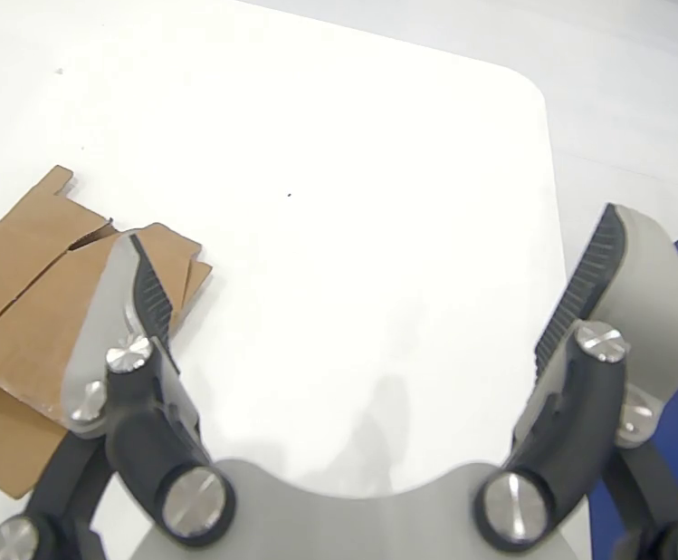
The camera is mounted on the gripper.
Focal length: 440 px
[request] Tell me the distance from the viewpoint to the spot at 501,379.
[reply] roughly 30.5 centimetres
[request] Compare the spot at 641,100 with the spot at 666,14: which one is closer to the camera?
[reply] the spot at 641,100
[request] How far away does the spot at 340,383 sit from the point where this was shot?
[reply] roughly 28.9 centimetres
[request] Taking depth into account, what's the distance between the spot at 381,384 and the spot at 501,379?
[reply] roughly 8.3 centimetres
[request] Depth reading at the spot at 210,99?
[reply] roughly 39.0 centimetres
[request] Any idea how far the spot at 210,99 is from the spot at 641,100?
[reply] roughly 195.0 centimetres
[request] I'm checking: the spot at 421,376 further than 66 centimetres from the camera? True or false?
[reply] false
